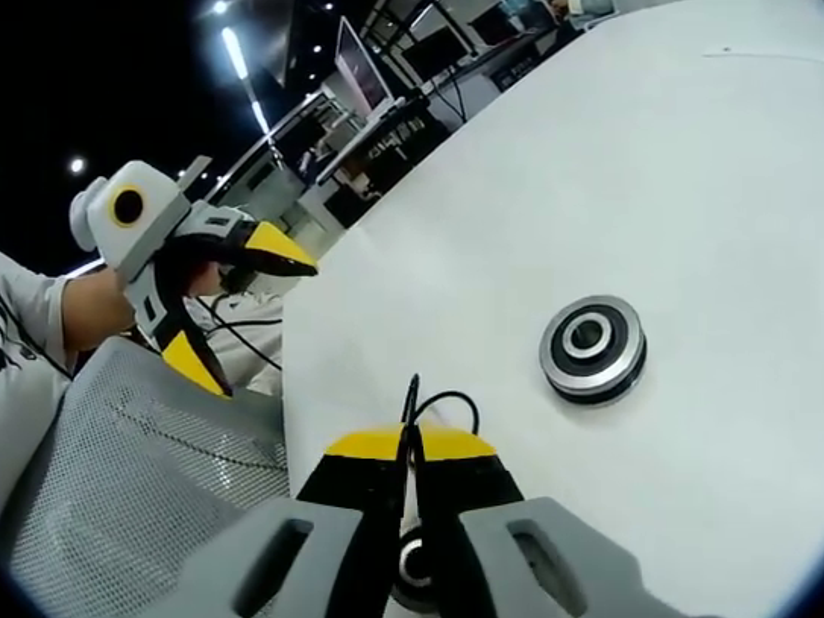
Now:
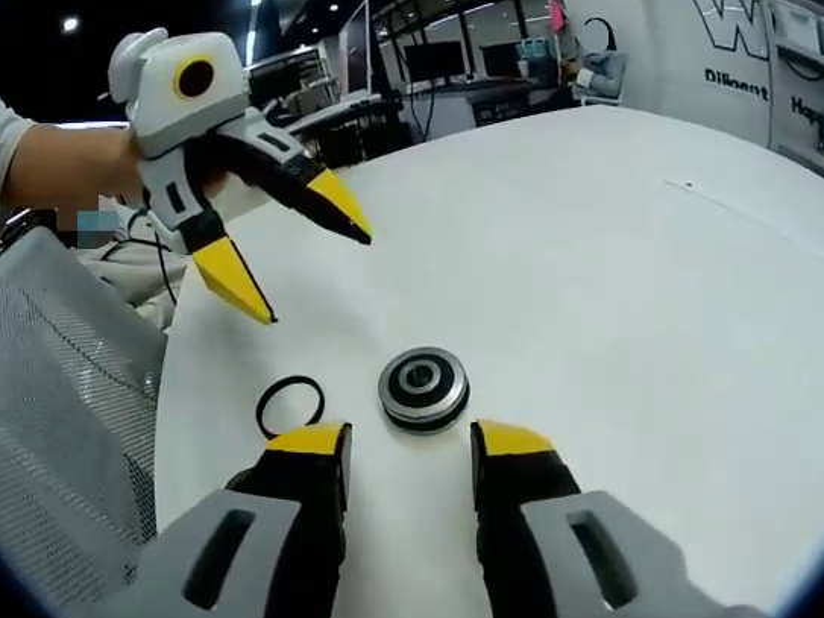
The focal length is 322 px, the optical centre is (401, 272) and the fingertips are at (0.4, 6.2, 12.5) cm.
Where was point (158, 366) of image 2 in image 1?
[281, 434]
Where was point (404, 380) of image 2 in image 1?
[570, 344]
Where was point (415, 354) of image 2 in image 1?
[573, 310]
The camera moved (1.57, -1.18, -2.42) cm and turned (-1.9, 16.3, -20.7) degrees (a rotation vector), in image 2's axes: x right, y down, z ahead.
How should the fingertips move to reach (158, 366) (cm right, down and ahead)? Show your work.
Match in image 1: (281, 434)
Lens distortion: too large to triangulate
Depth by eye ≈ 23.1 cm
Right of the camera ≈ -23.1 cm
Down from the camera ≈ 8.9 cm
Offset = (right, down, depth) - fingertips = (-23.1, 8.9, 23.1) - (0.4, 6.2, 12.5) = (-23.5, 2.7, 10.6) cm
Between the fingers? no
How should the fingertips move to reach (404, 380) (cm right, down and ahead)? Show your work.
Match in image 1: (570, 344)
Lens distortion: too large to triangulate
Depth by eye ≈ 14.2 cm
Right of the camera ≈ 0.1 cm
Down from the camera ≈ 5.0 cm
Offset = (right, down, depth) - fingertips = (0.1, 5.0, 14.2) - (0.4, 6.2, 12.5) = (-0.3, -1.2, 1.7) cm
Between the fingers? no
